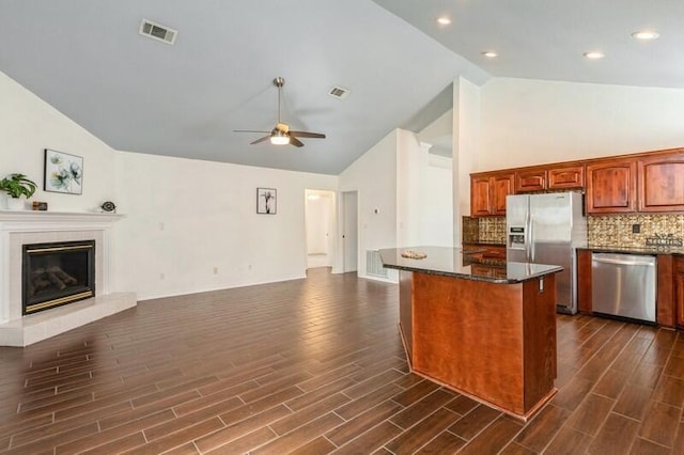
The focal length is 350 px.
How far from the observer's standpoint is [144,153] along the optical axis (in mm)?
6047

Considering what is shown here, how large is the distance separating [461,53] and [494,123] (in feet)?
5.33

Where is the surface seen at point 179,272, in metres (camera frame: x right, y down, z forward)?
(-3.00, 0.84, 6.42)

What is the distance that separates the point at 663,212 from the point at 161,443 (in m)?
5.75

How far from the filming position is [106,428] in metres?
2.25

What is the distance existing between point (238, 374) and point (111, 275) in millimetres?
3929

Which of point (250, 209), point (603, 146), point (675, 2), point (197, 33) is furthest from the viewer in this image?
point (250, 209)

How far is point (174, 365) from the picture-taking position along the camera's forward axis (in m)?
3.24

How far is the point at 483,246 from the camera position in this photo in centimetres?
602

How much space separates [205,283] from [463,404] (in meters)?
5.50

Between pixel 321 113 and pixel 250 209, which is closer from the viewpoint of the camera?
pixel 321 113

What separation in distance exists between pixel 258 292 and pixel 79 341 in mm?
2963

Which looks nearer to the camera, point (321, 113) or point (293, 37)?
point (293, 37)

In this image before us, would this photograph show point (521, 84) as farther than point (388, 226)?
No

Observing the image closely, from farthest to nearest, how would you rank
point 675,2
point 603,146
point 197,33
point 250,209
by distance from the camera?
point 250,209 → point 603,146 → point 197,33 → point 675,2

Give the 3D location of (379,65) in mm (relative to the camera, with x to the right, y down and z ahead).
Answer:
(577, -2462, 5293)

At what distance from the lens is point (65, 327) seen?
4.32 metres

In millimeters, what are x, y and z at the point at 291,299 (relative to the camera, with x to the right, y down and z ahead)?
(-861, 1224, 5906)

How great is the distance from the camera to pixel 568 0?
9.31 feet

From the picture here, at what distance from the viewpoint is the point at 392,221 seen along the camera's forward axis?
24.6ft

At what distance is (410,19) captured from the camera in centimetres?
432

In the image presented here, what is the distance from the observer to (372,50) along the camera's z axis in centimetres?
493

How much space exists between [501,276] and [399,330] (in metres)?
2.06
